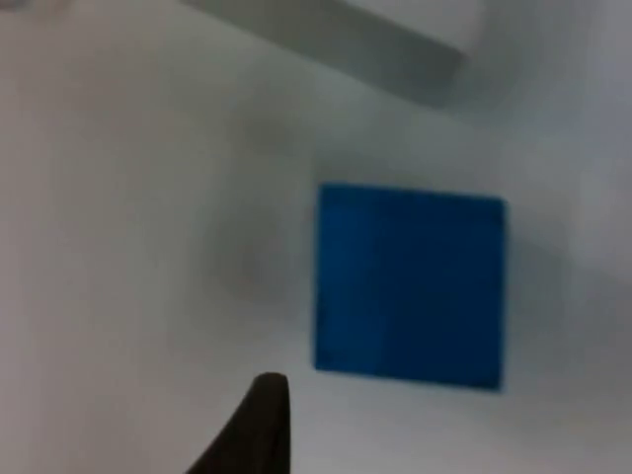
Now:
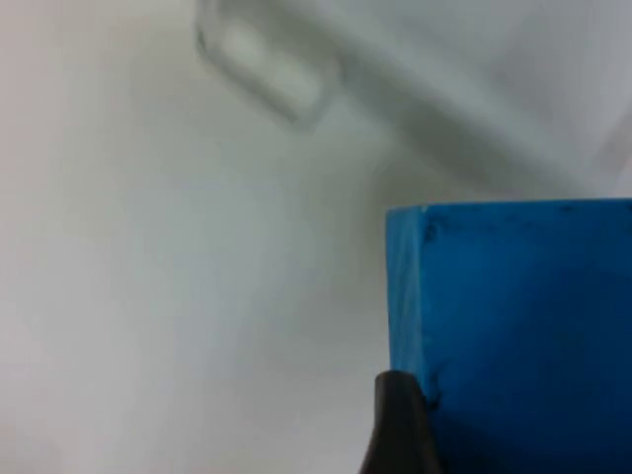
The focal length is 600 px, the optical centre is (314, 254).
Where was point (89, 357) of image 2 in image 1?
out of view
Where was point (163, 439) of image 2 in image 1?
out of view
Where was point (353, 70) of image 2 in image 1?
out of view
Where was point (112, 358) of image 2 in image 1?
out of view
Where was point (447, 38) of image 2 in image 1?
out of view
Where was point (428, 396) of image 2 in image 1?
on the gripper
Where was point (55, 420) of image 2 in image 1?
out of view
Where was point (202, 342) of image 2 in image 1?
out of view
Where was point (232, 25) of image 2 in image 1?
out of view
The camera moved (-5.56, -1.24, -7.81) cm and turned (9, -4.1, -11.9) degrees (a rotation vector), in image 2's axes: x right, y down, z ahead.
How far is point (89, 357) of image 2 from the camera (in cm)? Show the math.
Match in image 1: out of view, so can't triangulate
Estimated depth ≈ 30.7 cm
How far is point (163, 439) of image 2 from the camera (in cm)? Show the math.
Match in image 1: out of view, so can't triangulate
Estimated depth ≈ 29.5 cm
